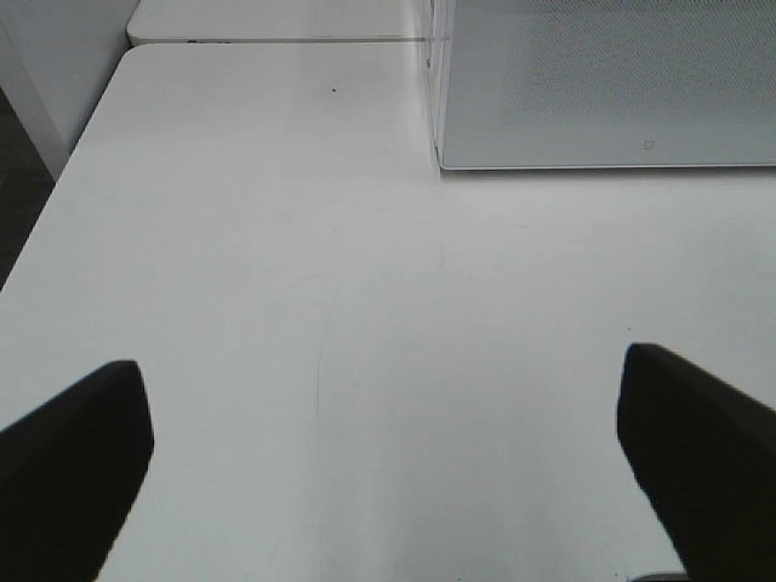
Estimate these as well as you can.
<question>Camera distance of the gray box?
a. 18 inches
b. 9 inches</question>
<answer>a</answer>
